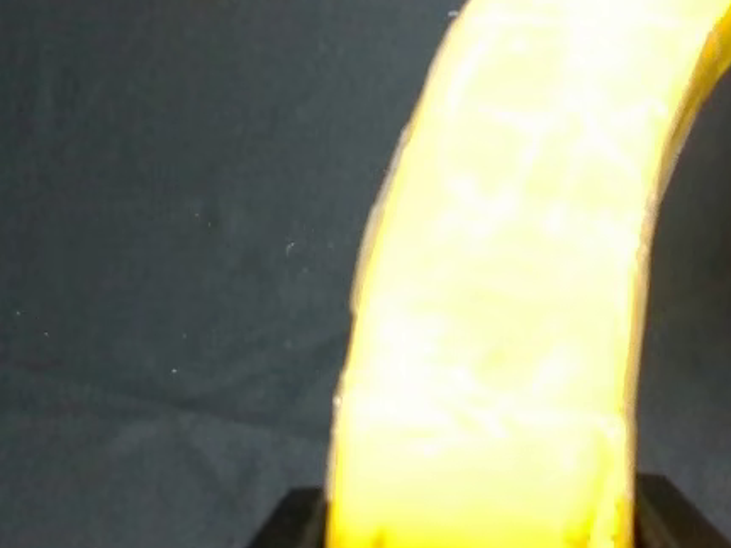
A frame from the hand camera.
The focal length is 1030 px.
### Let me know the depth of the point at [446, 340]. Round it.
Depth: 9 cm.

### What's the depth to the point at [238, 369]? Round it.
The depth is 36 cm.

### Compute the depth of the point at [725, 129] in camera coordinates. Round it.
It's 35 cm away.

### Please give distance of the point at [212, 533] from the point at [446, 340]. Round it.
About 27 cm.

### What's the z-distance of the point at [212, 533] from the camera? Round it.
34 cm.

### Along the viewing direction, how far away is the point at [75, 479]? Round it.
The depth is 36 cm.

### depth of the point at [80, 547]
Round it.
35 cm from the camera.

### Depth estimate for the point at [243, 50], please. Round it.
Somewhere near 39 cm.

